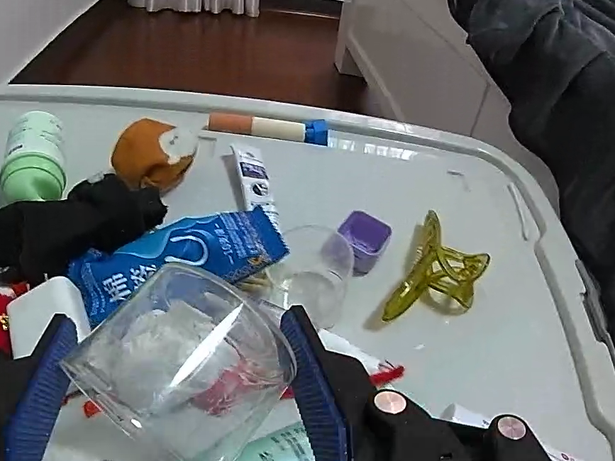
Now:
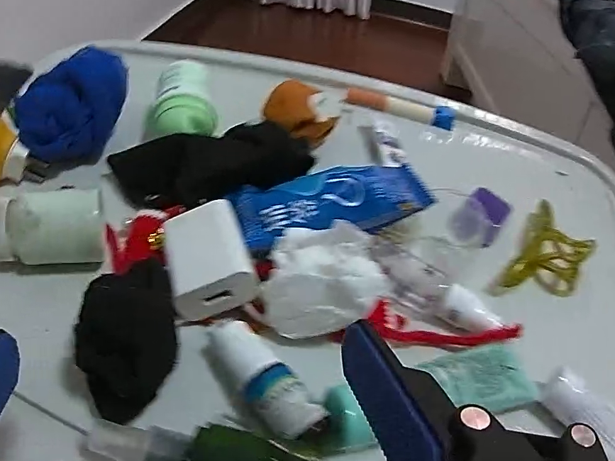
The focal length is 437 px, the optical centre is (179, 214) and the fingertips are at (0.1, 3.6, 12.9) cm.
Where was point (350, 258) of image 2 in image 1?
[186, 338]
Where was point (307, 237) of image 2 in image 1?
[141, 316]
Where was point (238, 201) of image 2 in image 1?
[82, 271]
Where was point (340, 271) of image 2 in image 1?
[175, 352]
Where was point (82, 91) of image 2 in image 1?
out of view
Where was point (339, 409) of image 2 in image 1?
out of view
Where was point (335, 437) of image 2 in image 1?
out of view
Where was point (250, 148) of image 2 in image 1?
[90, 211]
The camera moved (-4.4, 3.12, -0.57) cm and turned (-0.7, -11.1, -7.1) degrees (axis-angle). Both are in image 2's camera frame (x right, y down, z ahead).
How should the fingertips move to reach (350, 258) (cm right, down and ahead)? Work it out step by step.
Same point in image 1: (186, 338)
Lens distortion: too large to triangulate
Depth by eye ≈ 18.1 cm
Right of the camera ≈ 7.5 cm
Down from the camera ≈ 2.0 cm
From the fingertips = (right, down, depth) - fingertips = (7.5, 2.0, 18.1) - (0.1, 3.6, 12.9) = (7.4, -1.6, 5.2) cm
Between the fingers? no
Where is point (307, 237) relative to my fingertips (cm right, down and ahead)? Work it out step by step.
Same point in image 1: (141, 316)
Lens distortion: small
With the camera's turn undone = (141, 316) rotated by (0.7, 11.1, 7.1) degrees = (214, 310)
Parallax in x = 214 - 307 = -93 px
Pixels from centre = 214 - 179 = 35 px
Depth = (focal length · move right - pixels from centre · move ahead) / parallax = (437 · (-4.4) - 35 · (-0.57)) / (-93) = (-1922.8 - (-19.95)) / (-93) = -1902.85 / (-93) = 20.5 cm
Right of the camera = (x - centre x) · depth / focal length = (307 - 179) · 20.5 / 437 = 6.0 cm
Down from the camera = (y - centre y) · depth / focal length = (237 - 214) · 20.5 / 437 = 1.1 cm
From the fingertips = (right, down, depth) - fingertips = (6.0, 1.1, 20.5) - (0.1, 3.6, 12.9) = (5.9, -2.5, 7.6) cm
Between the fingers? no
